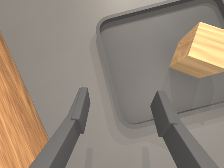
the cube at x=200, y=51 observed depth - 12 cm
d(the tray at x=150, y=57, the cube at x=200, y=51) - 6 cm
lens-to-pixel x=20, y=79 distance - 23 cm
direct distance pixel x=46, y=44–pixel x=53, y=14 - 5 cm
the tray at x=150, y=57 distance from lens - 16 cm
